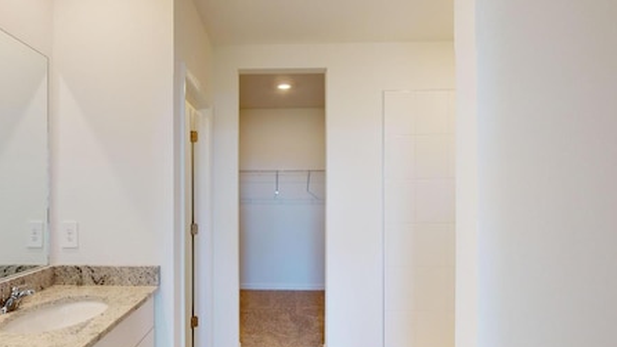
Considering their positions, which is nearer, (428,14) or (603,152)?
(603,152)

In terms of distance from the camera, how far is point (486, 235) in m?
1.21

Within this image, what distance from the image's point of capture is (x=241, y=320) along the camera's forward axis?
352 centimetres

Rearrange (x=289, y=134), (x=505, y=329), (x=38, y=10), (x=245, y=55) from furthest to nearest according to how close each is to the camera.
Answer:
(x=289, y=134) > (x=245, y=55) > (x=38, y=10) > (x=505, y=329)

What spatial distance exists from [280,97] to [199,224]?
88.6 inches

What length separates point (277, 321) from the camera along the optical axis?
3.52 m

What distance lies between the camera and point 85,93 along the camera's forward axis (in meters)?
1.57

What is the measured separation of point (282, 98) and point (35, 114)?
3.12 metres

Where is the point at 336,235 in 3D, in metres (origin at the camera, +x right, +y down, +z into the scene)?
(0.20, 0.50, 2.75)

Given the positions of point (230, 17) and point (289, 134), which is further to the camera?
point (289, 134)

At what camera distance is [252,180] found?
4.88 meters

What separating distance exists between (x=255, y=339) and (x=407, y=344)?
1305 mm

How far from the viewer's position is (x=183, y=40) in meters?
1.82

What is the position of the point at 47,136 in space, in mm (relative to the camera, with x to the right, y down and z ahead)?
(-1275, -183, 1510)

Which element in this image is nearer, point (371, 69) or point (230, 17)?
point (230, 17)

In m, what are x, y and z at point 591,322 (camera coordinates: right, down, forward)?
(0.91, 0.49, 1.23)

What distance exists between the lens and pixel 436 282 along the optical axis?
282 centimetres

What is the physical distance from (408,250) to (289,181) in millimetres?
2439

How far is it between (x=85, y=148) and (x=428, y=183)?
7.95 ft

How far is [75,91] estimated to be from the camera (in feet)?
5.12

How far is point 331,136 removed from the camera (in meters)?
2.79

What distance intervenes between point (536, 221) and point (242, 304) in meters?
3.58

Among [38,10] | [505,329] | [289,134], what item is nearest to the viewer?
[505,329]
